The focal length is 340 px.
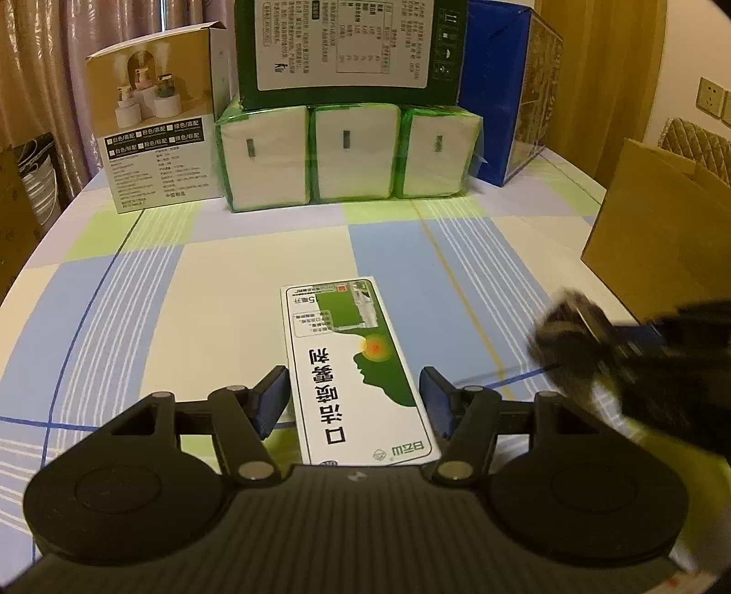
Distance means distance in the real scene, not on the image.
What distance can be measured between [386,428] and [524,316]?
0.16 m

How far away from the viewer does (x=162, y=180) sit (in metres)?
0.30

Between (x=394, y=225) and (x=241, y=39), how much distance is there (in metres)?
0.21

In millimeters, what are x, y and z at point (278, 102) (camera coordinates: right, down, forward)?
(-67, -161, 255)

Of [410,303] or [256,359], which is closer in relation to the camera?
[256,359]

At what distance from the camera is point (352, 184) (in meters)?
0.32

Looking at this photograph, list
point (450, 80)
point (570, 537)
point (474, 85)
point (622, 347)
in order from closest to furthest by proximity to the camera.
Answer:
point (570, 537)
point (622, 347)
point (450, 80)
point (474, 85)

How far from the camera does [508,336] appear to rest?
0.21 m

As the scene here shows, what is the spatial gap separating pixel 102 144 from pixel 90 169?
1.17 m

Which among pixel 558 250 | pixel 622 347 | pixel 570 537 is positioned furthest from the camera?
pixel 558 250

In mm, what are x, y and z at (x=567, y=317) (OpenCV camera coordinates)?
(122, 16, 171)

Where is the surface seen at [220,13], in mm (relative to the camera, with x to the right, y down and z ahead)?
(-475, -965, 824)

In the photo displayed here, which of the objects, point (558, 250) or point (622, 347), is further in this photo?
point (558, 250)

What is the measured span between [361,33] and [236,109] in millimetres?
127

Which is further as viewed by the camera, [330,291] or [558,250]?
[558,250]

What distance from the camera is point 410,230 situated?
299mm

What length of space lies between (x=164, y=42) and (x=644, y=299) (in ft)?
1.55

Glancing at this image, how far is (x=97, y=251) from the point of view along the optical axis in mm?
260

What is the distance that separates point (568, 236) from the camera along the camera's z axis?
31.2cm

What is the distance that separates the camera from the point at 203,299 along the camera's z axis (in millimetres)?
226

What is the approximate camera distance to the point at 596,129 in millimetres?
593

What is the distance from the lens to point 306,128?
27.1cm

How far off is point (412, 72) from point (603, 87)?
625mm
